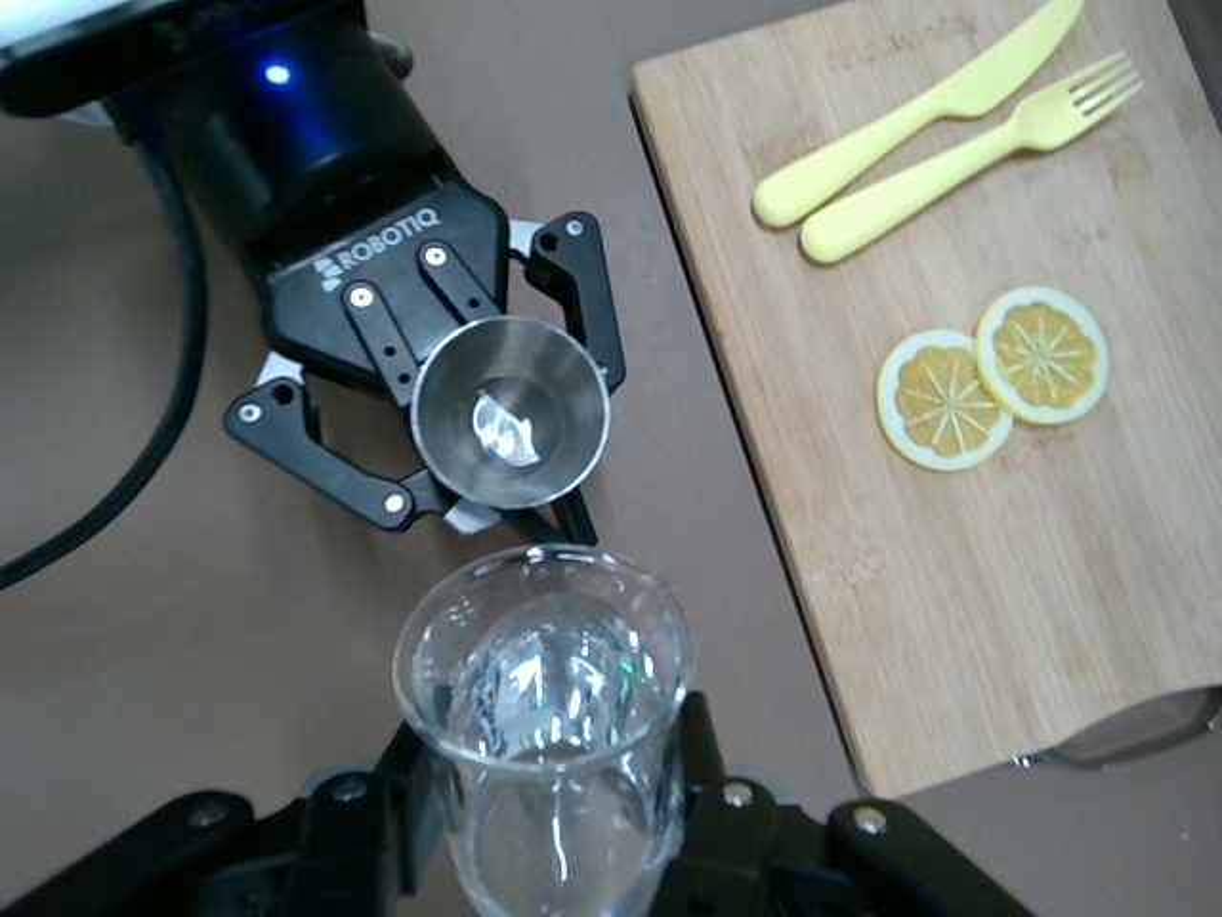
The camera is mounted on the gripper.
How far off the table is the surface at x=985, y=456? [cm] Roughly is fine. About 2 centimetres.
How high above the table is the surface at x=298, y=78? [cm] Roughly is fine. About 16 centimetres.
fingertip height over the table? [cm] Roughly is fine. About 15 centimetres.
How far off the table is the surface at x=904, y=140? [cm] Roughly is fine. About 2 centimetres.
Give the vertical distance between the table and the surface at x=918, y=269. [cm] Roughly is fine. About 2 centimetres.
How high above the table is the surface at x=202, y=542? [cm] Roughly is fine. About 0 centimetres.
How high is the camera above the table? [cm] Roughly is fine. About 32 centimetres.
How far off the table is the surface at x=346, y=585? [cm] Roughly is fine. About 0 centimetres.
